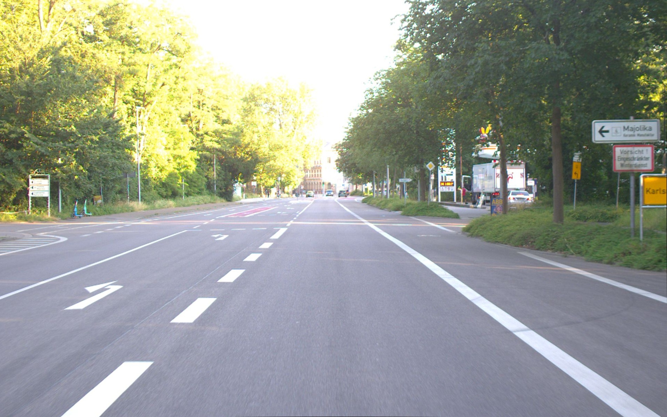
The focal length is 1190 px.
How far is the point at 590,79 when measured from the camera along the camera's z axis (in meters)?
32.5

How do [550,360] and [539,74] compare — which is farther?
[539,74]

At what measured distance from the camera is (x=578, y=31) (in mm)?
31149

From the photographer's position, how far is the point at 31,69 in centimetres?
7101

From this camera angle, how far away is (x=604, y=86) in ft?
96.6

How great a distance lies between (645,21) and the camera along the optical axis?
29870 millimetres

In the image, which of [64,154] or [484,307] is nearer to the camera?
[484,307]

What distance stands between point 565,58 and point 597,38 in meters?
1.02

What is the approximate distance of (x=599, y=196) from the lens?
7254 cm

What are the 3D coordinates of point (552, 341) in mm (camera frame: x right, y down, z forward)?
(2300, 1417, 12364)

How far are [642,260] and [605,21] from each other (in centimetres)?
620

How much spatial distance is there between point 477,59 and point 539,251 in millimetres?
5095

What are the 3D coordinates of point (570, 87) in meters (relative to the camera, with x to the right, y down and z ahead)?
(6.29, -3.05, 31.22)

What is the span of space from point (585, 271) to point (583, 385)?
14315 mm

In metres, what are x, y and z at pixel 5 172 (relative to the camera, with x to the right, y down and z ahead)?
(-19.07, -1.84, 69.55)

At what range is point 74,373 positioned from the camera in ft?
32.8

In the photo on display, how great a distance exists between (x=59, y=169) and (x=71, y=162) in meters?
1.12

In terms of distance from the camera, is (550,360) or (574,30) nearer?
(550,360)

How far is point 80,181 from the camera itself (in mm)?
71109

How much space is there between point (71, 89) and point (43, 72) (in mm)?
1786

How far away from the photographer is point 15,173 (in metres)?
67.2

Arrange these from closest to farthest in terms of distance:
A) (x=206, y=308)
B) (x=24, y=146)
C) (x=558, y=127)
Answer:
(x=206, y=308)
(x=558, y=127)
(x=24, y=146)

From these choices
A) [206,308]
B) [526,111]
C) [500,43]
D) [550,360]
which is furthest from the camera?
[526,111]
